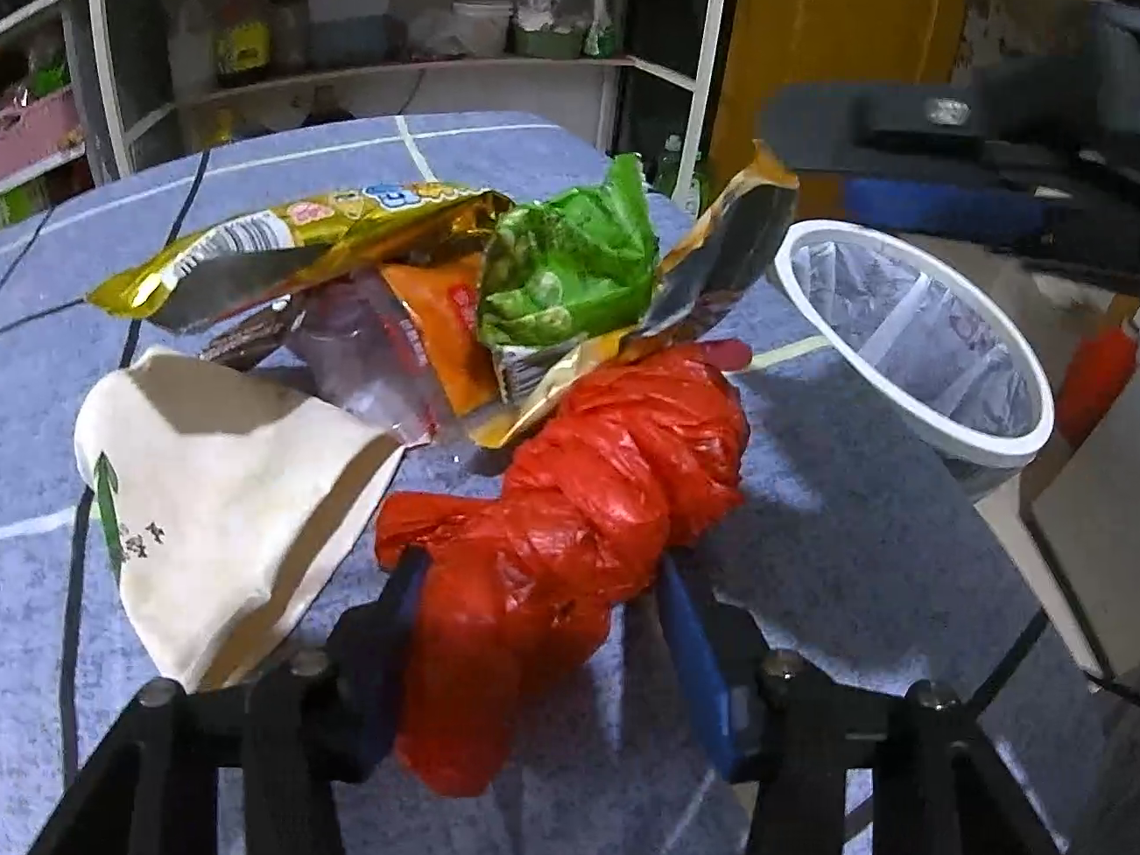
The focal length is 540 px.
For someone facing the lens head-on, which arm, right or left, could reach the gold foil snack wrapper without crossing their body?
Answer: right
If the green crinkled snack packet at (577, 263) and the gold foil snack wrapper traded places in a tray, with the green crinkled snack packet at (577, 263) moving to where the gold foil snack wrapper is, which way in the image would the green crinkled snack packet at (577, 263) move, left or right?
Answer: left
